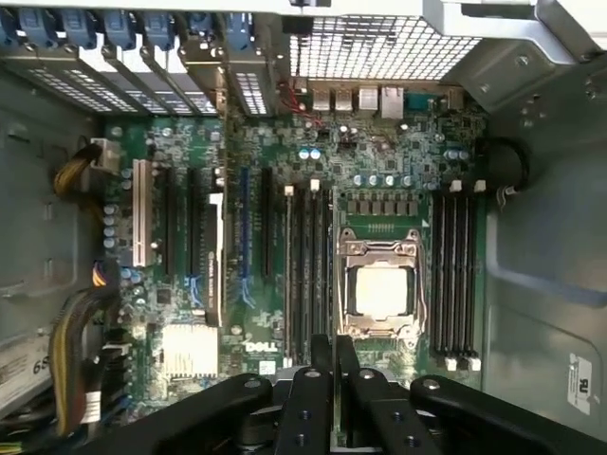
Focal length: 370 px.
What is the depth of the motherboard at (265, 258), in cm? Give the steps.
Real size ≈ 30.5 cm
Endpoints: (120, 269), (483, 242)
Apparent size = sqrt((483 - 120)^2 + (269 - 242)^2) = 364 px
Depth = focal length * real size / apparent size = 370 * 30.5 / 364 = 31.0 cm
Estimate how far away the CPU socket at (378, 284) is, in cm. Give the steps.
Real size ≈ 8.1 cm
Endpoints: (378, 336), (379, 240)
Apparent size = sqrt((379 - 378)^2 + (336 - 240)^2) = 96 px
Depth = focal length * real size / apparent size = 370 * 8.1 / 96 = 31.2 cm
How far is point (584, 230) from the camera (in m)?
0.210
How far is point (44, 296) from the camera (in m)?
0.247
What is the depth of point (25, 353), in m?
0.231
